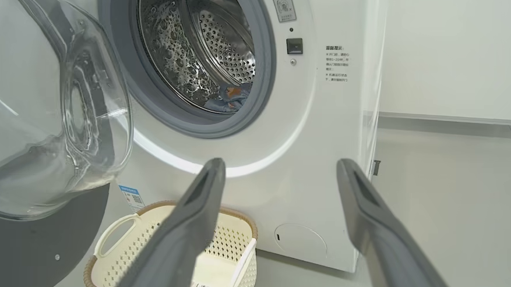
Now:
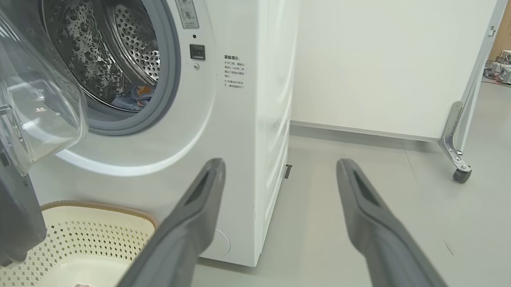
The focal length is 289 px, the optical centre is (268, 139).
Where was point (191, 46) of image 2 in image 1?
[288, 40]
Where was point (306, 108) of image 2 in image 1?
[391, 98]
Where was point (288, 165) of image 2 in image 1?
[376, 160]
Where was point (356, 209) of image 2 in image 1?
on the gripper
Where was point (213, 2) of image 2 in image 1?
out of view
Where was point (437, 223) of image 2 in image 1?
out of view
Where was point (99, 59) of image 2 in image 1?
[188, 64]
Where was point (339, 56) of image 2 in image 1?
[432, 36]
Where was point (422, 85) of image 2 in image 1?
out of view
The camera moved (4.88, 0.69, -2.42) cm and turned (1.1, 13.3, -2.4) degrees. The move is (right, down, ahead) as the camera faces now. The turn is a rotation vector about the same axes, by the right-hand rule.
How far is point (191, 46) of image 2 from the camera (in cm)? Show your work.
Match in image 1: (288, 40)
Lens distortion: small
Without the rotation = (288, 40) rotated by (-1.1, -13.3, 2.4) degrees = (225, 45)
Parallax in x = 225 − 191 = 34 px
Pixels from centre = 225 − 268 = -43 px
Depth = (focal length × move right − pixels from centre × move ahead) / parallax = (289 × 4.88 − (-43) × (-2.42)) / 34 = (1410.32 − 104.06) / 34 = 1306.26 / 34 = 38.4 cm
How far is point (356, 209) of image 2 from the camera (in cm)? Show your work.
Match in image 1: it moves with the camera, so can't triangulate
Estimated depth ≈ 8.5 cm
